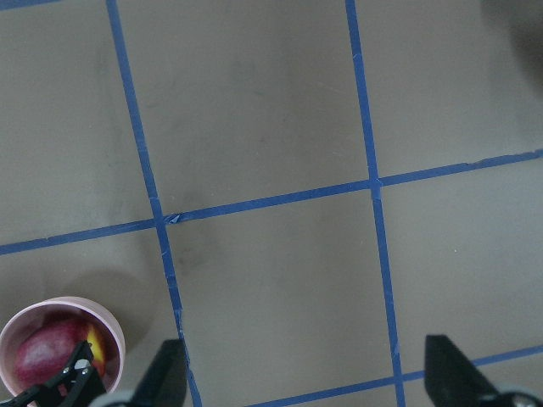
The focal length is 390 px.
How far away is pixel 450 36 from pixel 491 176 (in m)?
0.16

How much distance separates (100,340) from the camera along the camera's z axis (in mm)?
406

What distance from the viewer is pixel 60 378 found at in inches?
12.22

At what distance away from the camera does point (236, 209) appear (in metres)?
0.42

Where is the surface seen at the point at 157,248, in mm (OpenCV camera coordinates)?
(-124, 46, 423)

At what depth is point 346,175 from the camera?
0.42 metres

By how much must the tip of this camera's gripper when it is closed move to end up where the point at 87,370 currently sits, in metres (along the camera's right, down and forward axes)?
(-0.164, 0.078, 0.161)

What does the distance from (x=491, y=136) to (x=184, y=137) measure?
332 millimetres

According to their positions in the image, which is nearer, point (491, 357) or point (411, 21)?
point (411, 21)

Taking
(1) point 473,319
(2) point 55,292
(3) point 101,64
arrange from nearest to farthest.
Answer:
(3) point 101,64 < (2) point 55,292 < (1) point 473,319

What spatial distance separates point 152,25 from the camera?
0.39 metres

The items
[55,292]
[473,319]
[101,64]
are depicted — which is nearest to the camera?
[101,64]

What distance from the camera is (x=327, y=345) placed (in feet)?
1.49

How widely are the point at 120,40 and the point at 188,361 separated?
349mm

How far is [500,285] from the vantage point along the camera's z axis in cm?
45.8

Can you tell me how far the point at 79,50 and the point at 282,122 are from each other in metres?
0.21

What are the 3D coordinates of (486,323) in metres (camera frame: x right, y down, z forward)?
(0.253, 0.140, 0.464)

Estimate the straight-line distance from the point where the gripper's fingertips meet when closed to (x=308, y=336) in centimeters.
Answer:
30.5

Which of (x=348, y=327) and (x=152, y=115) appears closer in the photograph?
(x=152, y=115)

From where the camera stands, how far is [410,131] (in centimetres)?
42.3

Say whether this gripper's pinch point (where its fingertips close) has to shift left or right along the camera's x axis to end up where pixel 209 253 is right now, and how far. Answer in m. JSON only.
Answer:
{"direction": "left", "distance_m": 0.080}

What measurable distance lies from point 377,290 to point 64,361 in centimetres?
32.7

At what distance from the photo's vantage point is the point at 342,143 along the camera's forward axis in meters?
0.42

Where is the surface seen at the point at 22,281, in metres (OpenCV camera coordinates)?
(-0.268, 0.083, 0.420)

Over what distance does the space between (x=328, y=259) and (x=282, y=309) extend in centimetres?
7.6

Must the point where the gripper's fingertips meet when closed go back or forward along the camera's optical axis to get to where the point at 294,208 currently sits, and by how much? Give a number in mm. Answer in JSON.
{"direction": "forward", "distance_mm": 266}
